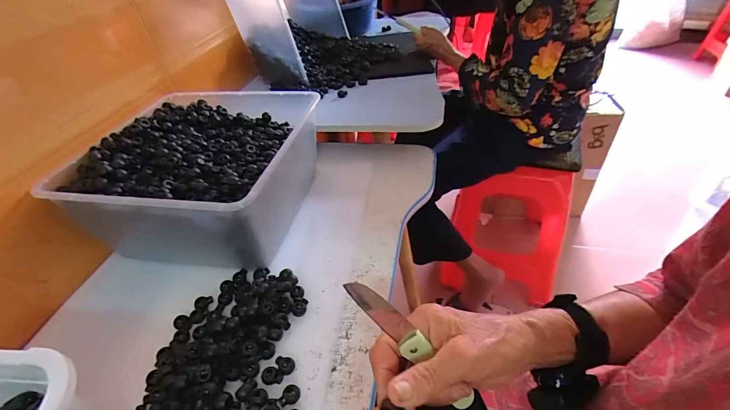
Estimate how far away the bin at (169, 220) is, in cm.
55.2
